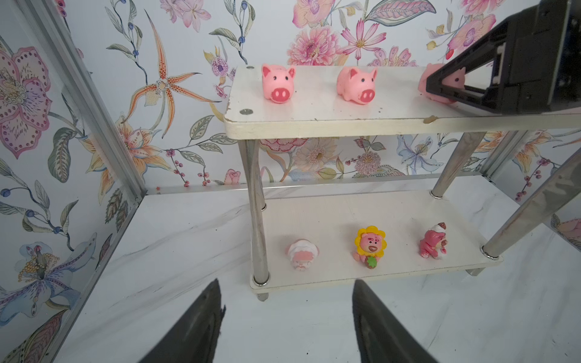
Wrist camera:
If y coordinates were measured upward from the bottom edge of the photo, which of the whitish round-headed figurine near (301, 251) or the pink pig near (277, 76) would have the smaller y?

the whitish round-headed figurine

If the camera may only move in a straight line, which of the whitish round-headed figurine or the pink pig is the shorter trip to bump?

the pink pig

